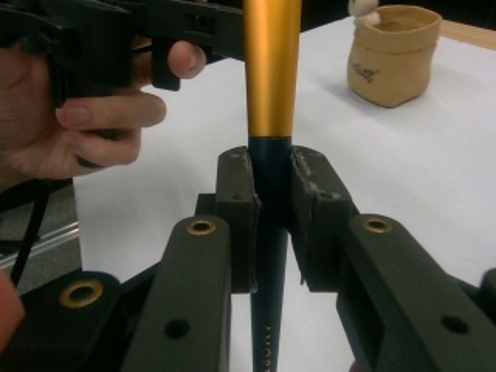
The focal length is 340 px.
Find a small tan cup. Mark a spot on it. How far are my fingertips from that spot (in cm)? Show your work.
Where the fingertips would meet: pixel (271, 205), depth ≈ 11.2 cm
Small tan cup: pixel (394, 45), depth ≈ 30.4 cm
Ahead = object depth - fingertip depth = 30.4 - 11.2 = 19.2 cm
Right of the fingertips ≈ 12.8 cm
Down from the fingertips ≈ -13.4 cm
Straight-line distance = sqrt(ahead^2 + right^2 + down^2) = sqrt(19.2^2 + 12.8^2 + (-13.4)^2) = 26.7 cm
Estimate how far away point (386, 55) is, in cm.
31.4
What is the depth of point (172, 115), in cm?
41.1
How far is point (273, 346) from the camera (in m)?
0.123
